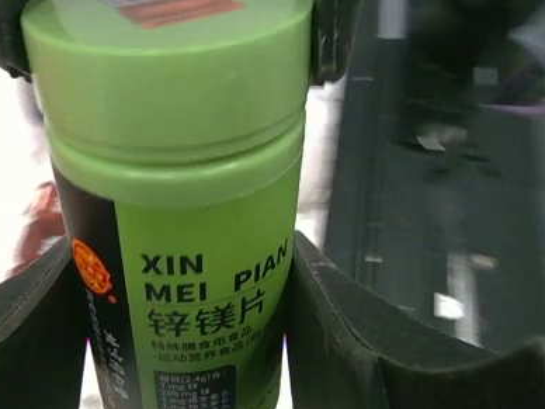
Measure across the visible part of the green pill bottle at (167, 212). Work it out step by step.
Physical size ≈ 4.4 cm
Edge pixels: (63, 212), (295, 212)
Size in pixels = 295 - 63 = 232 px
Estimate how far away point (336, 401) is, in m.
0.083
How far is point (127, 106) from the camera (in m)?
0.078
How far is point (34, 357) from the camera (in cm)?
9.7
